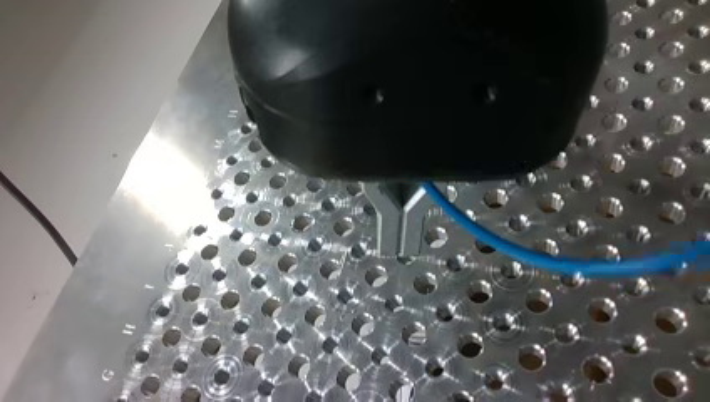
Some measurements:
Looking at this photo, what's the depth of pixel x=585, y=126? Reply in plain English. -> 20.7 centimetres.
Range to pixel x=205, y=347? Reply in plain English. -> 20.5 centimetres from the camera.
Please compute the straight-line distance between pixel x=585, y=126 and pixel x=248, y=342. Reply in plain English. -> Just about 16.0 centimetres.
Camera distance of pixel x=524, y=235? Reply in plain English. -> Somewhere near 19.1 centimetres.
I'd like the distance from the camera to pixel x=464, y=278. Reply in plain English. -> 18.9 centimetres, roughly.
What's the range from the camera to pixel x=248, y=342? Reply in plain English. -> Pixel x=248, y=342 sits about 20.1 centimetres away.
